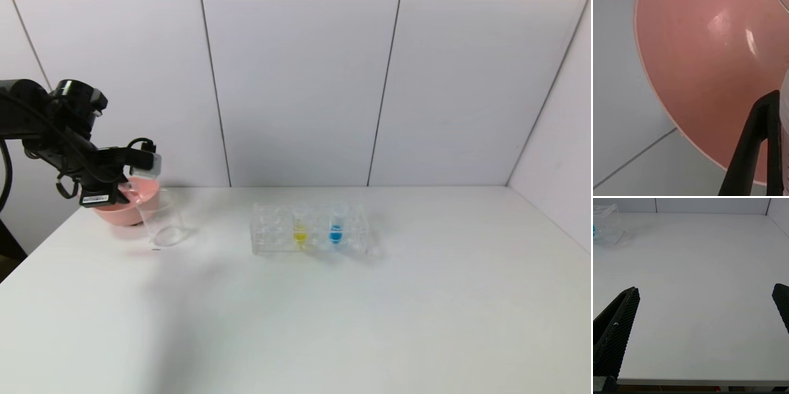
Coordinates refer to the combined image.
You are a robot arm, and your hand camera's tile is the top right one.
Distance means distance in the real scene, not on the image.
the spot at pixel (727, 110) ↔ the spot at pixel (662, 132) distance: 173 mm.
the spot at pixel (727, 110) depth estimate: 300 mm.
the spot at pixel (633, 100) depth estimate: 402 mm.
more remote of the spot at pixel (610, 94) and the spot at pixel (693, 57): The spot at pixel (610, 94).
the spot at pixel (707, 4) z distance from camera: 273 mm.
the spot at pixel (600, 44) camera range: 345 mm.
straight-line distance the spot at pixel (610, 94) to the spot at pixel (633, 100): 29 mm.
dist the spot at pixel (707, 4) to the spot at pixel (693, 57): 42 mm.
